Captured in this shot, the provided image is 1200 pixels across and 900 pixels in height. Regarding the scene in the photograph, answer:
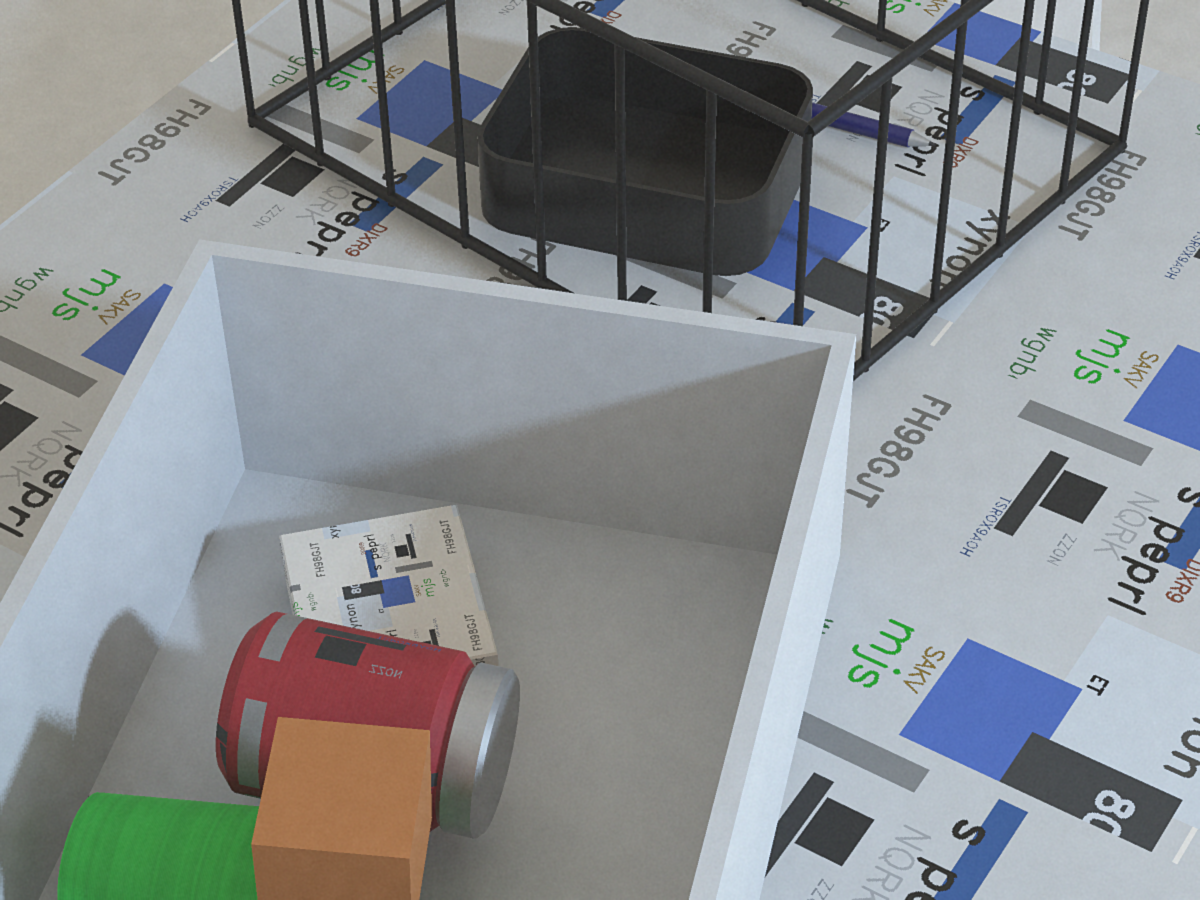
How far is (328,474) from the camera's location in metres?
1.06

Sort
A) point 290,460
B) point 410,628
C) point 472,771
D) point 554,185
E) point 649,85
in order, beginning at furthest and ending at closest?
1. point 649,85
2. point 554,185
3. point 290,460
4. point 410,628
5. point 472,771

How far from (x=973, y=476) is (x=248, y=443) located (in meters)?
0.30

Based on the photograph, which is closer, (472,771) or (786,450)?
(472,771)

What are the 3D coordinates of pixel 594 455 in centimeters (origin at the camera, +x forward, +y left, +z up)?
(101.9, 0.2, -0.2)

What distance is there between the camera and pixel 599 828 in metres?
0.94

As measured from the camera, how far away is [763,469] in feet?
3.29

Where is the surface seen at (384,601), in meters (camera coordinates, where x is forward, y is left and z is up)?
(0.981, 0.083, -0.058)

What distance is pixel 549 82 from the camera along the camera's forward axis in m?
1.25

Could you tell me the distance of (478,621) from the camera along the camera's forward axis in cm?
97.3

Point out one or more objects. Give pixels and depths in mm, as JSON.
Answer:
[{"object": "jar", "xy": [377, 694], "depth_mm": 874}, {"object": "block", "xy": [343, 812], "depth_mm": 797}]

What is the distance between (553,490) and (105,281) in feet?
0.86

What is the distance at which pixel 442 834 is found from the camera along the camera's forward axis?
3.067 feet

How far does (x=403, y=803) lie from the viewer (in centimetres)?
80.0

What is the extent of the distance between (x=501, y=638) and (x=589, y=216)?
0.24m

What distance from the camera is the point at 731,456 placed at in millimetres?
1002

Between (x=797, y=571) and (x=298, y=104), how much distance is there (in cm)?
49.9

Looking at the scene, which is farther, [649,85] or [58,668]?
[649,85]
